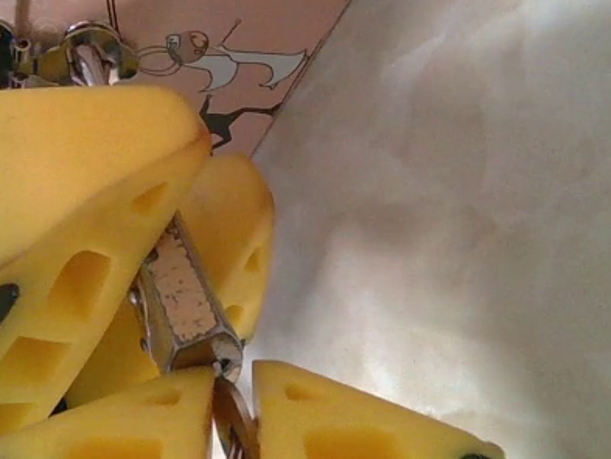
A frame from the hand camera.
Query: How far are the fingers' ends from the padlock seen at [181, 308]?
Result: From the fingertips, the distance to the padlock seen at [181, 308] comes to 0.6 inches.
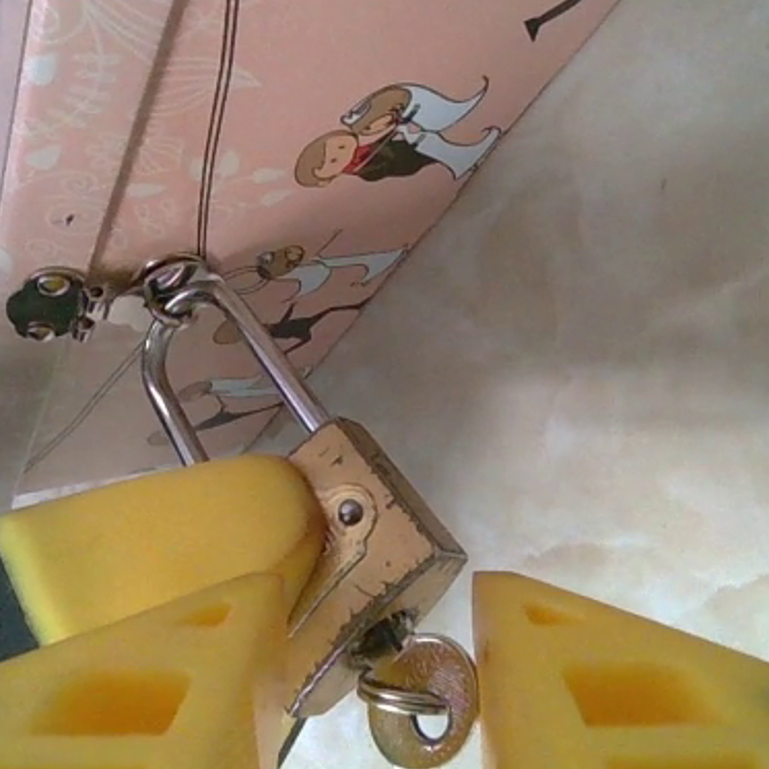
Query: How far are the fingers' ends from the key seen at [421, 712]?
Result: From the fingertips, the distance to the key seen at [421, 712] comes to 0.5 inches.
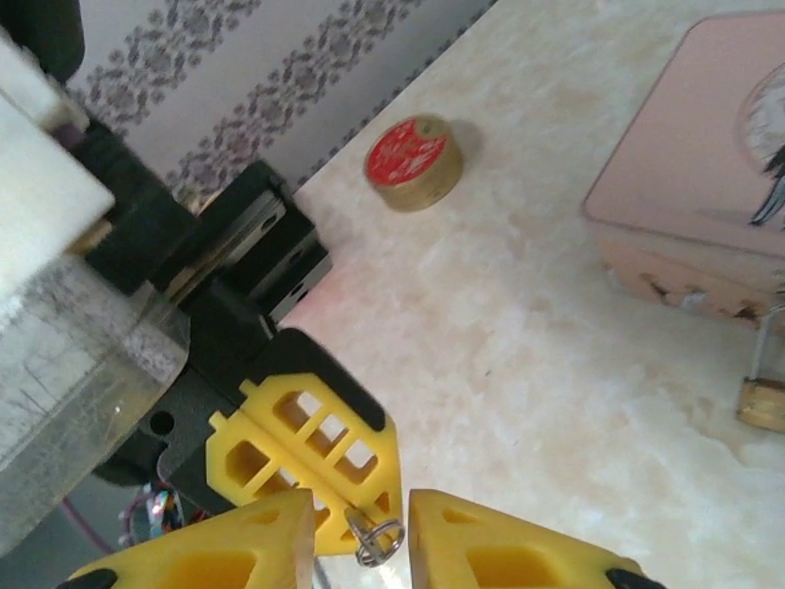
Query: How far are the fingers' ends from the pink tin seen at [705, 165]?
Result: From the fingertips, the distance to the pink tin comes to 12.5 inches.
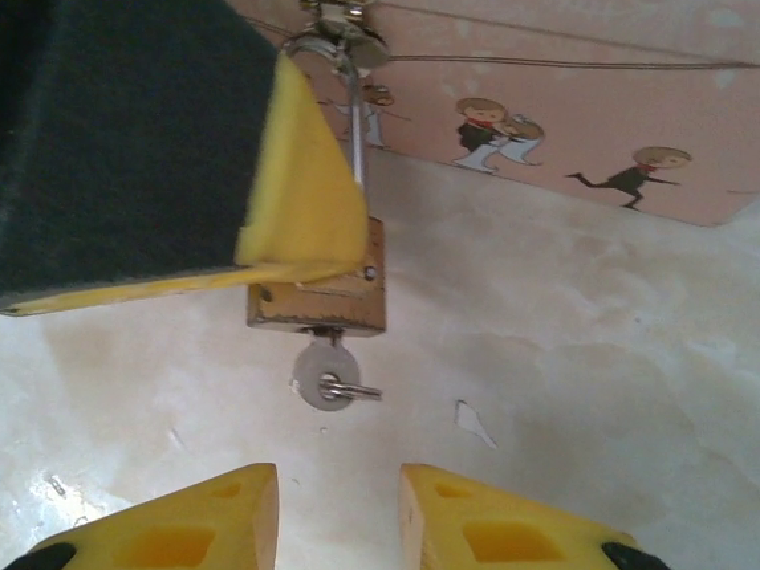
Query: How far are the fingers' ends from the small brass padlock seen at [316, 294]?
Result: From the fingertips, the distance to the small brass padlock seen at [316, 294] comes to 1.5 inches.
